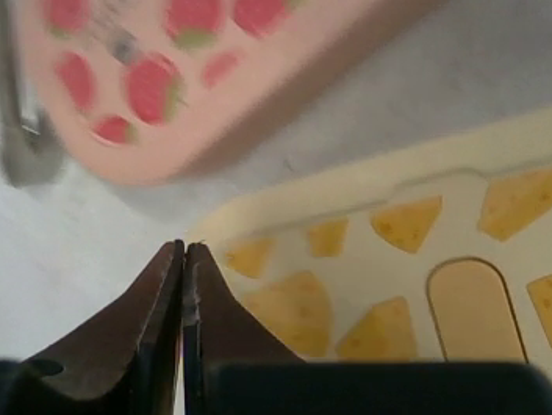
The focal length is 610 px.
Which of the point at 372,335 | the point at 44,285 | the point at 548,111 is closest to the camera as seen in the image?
the point at 548,111

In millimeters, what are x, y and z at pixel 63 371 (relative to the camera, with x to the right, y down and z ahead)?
(-25, 20, 71)

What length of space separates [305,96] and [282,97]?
1.9cm

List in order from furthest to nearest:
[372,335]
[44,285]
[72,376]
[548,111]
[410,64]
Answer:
[44,285]
[410,64]
[372,335]
[548,111]
[72,376]

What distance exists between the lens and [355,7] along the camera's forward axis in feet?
0.547

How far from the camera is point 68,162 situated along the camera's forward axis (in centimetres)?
27.6

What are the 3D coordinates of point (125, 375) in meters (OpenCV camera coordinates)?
(-0.018, 0.020, 0.071)

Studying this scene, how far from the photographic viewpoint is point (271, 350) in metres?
0.086

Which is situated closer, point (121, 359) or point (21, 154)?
point (121, 359)

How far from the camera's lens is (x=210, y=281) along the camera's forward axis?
115 mm

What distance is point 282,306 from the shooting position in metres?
0.183

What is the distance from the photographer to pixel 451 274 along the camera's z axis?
0.162 meters

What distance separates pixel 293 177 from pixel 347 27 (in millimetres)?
75

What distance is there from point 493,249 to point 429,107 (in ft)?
0.223

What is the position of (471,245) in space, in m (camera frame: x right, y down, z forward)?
(0.049, 0.009, 0.160)

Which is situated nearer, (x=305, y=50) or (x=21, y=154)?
(x=305, y=50)

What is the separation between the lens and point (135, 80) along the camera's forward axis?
0.198m

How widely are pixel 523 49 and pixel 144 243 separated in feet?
0.531

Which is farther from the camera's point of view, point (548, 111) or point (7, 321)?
point (7, 321)

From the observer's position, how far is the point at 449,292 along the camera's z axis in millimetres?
163

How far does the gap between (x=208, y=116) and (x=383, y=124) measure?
0.210 feet

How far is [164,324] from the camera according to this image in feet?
0.315

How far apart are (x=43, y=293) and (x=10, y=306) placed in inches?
0.98
